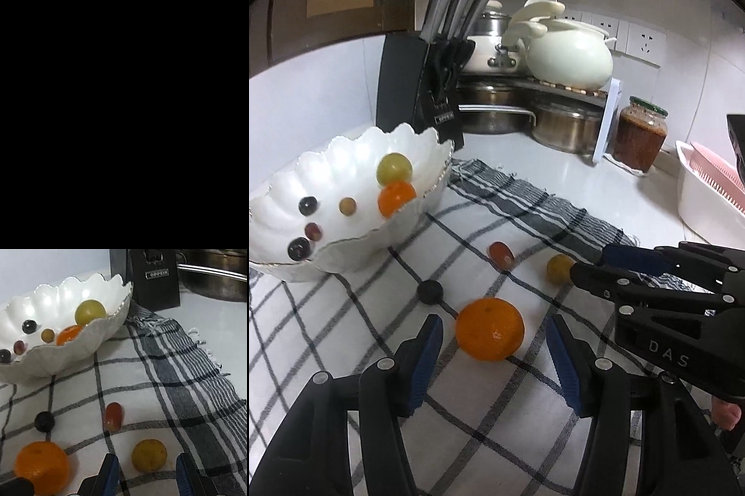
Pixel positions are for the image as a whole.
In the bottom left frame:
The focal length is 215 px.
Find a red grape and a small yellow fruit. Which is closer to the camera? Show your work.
Red grape: at (113, 420), depth ~ 19.1 cm
Small yellow fruit: at (149, 455), depth ~ 15.5 cm
Depths: 15.5 < 19.1
Closer to the camera: small yellow fruit
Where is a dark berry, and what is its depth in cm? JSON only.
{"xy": [44, 421], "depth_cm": 19.5}
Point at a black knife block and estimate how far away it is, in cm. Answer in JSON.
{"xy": [153, 263], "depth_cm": 29.8}
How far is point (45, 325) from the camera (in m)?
0.35
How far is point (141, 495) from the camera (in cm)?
15.2
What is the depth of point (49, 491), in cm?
13.8
